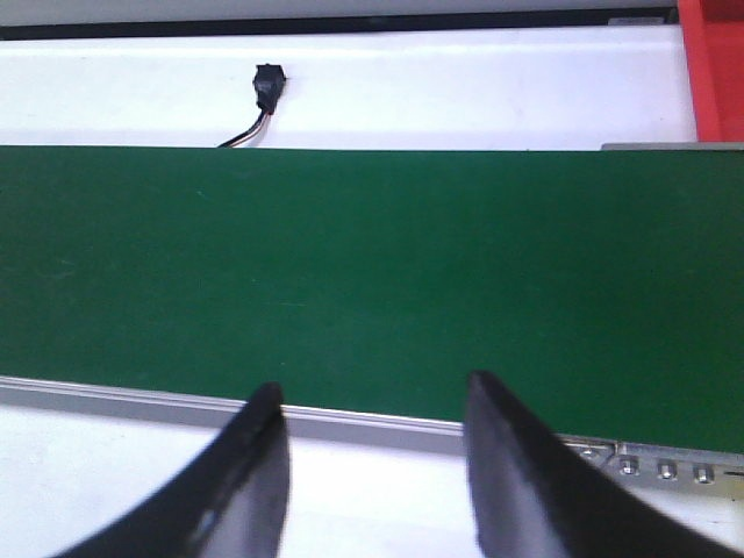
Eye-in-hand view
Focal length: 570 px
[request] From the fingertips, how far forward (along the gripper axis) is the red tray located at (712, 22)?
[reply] Approx. 352 mm
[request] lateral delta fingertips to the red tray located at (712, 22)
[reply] Right 241 mm
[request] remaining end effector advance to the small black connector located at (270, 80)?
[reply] Approx. 367 mm
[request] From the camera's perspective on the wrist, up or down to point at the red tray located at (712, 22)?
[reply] Up
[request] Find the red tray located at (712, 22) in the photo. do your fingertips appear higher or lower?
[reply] Lower
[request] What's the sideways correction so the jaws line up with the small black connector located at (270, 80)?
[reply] Left 82 mm
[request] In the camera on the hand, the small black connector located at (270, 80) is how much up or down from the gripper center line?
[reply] Up 49 mm
